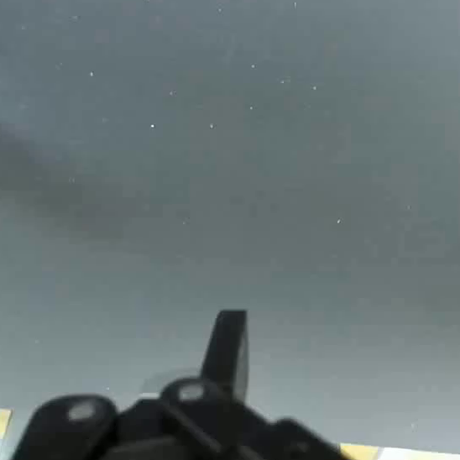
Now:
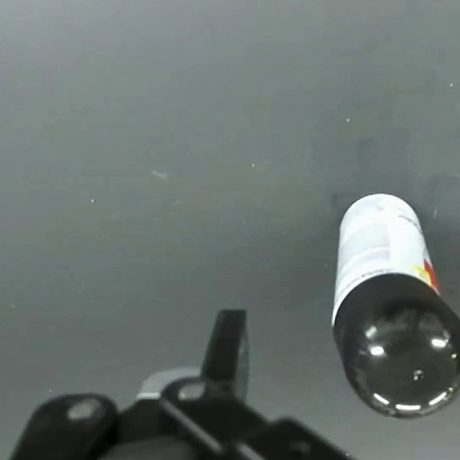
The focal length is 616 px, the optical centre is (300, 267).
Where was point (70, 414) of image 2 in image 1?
on the gripper
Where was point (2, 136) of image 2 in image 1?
out of view
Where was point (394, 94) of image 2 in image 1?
out of view
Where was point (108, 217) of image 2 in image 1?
out of view
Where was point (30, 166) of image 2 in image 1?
out of view
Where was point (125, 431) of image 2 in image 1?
on the gripper
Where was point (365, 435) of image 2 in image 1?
out of view
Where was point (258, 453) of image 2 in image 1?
on the gripper
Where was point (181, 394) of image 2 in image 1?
on the gripper
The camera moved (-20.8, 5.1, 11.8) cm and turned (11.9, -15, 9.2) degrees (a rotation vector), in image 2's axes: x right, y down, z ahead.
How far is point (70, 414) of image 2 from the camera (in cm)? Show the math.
Same point in image 1: it moves with the camera, so can't triangulate
Estimated depth ≈ 10.4 cm
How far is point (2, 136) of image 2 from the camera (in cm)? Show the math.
Same point in image 1: out of view, so can't triangulate
Estimated depth ≈ 41.2 cm
